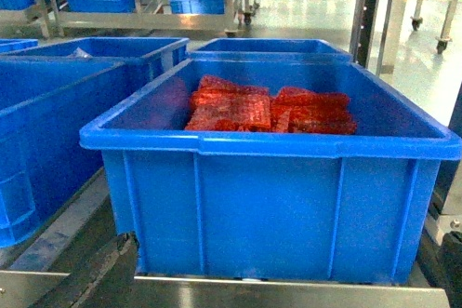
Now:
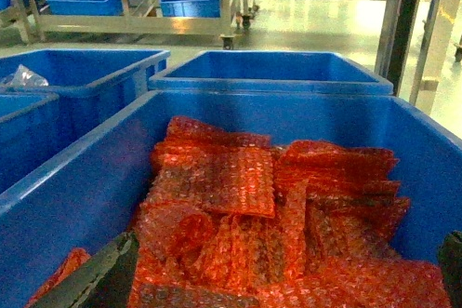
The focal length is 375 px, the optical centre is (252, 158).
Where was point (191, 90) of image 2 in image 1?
[214, 59]
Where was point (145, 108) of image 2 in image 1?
[186, 67]
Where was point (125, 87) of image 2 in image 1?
[162, 61]
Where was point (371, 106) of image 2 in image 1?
[337, 69]
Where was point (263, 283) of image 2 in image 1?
hidden
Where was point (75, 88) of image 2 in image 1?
[134, 58]
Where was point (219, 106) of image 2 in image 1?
[233, 69]
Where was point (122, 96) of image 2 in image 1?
[160, 68]
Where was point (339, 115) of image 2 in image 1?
[315, 76]
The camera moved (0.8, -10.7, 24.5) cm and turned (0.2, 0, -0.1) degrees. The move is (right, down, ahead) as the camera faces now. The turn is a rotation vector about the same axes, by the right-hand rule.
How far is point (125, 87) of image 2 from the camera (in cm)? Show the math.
Same point in image 1: (162, 61)
Lens distortion: small
With the camera's turn undone = (162, 61) rotated by (-0.2, 0, 0.1) degrees = (162, 62)
Shift in x = 162 - 125 = 37 px
Pixels from centre = 162 - 252 = -90 px
Depth = (focal length * move right - pixels from centre * move ahead) / shift = (375 * 0.8 - (-90) * 24.5) / 37 = (300 - (-2205)) / 37 = 2505 / 37 = 67.7 cm
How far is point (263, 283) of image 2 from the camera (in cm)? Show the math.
Same point in image 1: hidden, so can't triangulate
Depth by eye: about 28.7 cm
